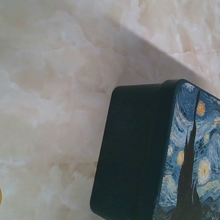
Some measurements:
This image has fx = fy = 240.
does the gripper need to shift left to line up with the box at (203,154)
No.
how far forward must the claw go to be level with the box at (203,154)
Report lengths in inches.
Something like 3.8 inches.
